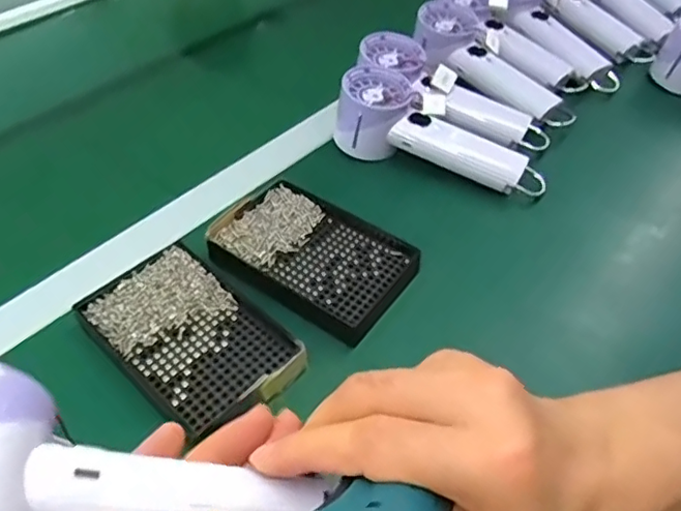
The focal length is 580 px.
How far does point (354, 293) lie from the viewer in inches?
16.37

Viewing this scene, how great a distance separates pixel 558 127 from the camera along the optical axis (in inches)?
22.19

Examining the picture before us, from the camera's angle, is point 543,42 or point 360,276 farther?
point 543,42

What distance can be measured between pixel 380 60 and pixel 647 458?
1.395 ft

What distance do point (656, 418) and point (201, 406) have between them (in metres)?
0.246

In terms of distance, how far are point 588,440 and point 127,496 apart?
190 millimetres

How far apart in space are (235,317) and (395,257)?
0.127 metres

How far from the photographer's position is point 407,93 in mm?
522

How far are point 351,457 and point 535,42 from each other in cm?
57.0

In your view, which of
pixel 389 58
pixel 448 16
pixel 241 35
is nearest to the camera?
pixel 389 58

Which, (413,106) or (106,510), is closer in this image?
(106,510)

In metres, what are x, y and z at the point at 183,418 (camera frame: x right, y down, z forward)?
(-0.093, 0.097, 0.348)

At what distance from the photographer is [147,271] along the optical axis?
1.361 ft

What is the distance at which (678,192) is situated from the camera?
0.504 m

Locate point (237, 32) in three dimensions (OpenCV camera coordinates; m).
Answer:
(-0.271, -0.587, 1.537)

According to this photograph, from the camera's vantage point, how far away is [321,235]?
0.454 metres

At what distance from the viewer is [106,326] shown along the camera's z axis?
0.385m

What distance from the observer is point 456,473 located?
199 millimetres

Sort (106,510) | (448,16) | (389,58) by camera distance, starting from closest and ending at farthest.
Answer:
(106,510) < (389,58) < (448,16)

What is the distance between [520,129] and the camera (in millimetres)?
537

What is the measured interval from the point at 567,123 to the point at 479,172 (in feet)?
0.441

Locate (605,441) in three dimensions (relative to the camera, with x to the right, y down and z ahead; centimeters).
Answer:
(11.7, 8.2, 25.7)

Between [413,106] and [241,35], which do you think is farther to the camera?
[241,35]
